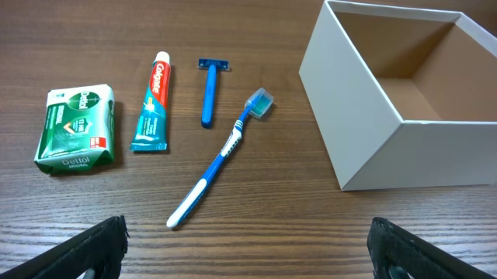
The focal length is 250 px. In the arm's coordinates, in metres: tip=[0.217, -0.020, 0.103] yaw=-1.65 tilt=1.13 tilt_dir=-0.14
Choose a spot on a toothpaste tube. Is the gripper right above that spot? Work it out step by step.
Toothpaste tube: at (151, 101)
Where the gripper would land: below the image
Error right in the image ≈ -0.093 m
Error up in the image ≈ 0.167 m
Image right, in the arm's axes = (cos(yaw), sin(yaw)) = (cos(-1.65), sin(-1.65)) = (-0.079, -0.997)
Image up, in the arm's axes = (-sin(yaw), cos(yaw)) = (0.997, -0.079)
Move = error right × image right + error up × image up = -0.093 × (-0.079, -0.997) + 0.167 × (0.997, -0.079) = (0.174, 0.080) m
New position = tip + move = (0.217, -0.020) + (0.174, 0.080) = (0.391, 0.060) m
Length of the move = √(0.174² + 0.080²) = 0.192 m
Lined up (within 0.02 m)? 0.192 ≥ 0.02, so no
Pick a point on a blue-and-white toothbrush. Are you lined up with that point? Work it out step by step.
Blue-and-white toothbrush: at (221, 158)
Where the gripper would land: below the image
Error right in the image ≈ -0.012 m
Error up in the image ≈ 0.105 m
Image right, in the arm's axes = (cos(yaw), sin(yaw)) = (cos(-1.65), sin(-1.65)) = (-0.079, -0.997)
Image up, in the arm's axes = (-sin(yaw), cos(yaw)) = (0.997, -0.079)
Move = error right × image right + error up × image up = -0.012 × (-0.079, -0.997) + 0.105 × (0.997, -0.079) = (0.106, 0.004) m
New position = tip + move = (0.217, -0.020) + (0.106, 0.004) = (0.323, -0.016) m
Length of the move = √(0.106² + 0.004²) = 0.106 m
Lined up (within 0.02 m)? 0.106 ≥ 0.02, so no
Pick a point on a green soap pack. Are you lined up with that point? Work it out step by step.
Green soap pack: at (76, 127)
Where the gripper would land: below the image
Error right in the image ≈ -0.143 m
Error up in the image ≈ 0.114 m
Image right, in the arm's axes = (cos(yaw), sin(yaw)) = (cos(-1.65), sin(-1.65)) = (-0.079, -0.997)
Image up, in the arm's axes = (-sin(yaw), cos(yaw)) = (0.997, -0.079)
Move = error right × image right + error up × image up = -0.143 × (-0.079, -0.997) + 0.114 × (0.997, -0.079) = (0.125, 0.134) m
New position = tip + move = (0.217, -0.020) + (0.125, 0.134) = (0.342, 0.114) m
Length of the move = √(0.125² + 0.134²) = 0.183 m
Lined up (within 0.02 m)? 0.183 ≥ 0.02, so no
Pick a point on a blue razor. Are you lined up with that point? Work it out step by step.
Blue razor: at (210, 88)
Where the gripper would land: below the image
Error right in the image ≈ -0.034 m
Error up in the image ≈ 0.200 m
Image right, in the arm's axes = (cos(yaw), sin(yaw)) = (cos(-1.65), sin(-1.65)) = (-0.079, -0.997)
Image up, in the arm's axes = (-sin(yaw), cos(yaw)) = (0.997, -0.079)
Move = error right × image right + error up × image up = -0.034 × (-0.079, -0.997) + 0.200 × (0.997, -0.079) = (0.202, 0.018) m
New position = tip + move = (0.217, -0.020) + (0.202, 0.018) = (0.419, -0.002) m
Length of the move = √(0.202² + 0.018²) = 0.203 m
Lined up (within 0.02 m)? 0.203 ≥ 0.02, so no
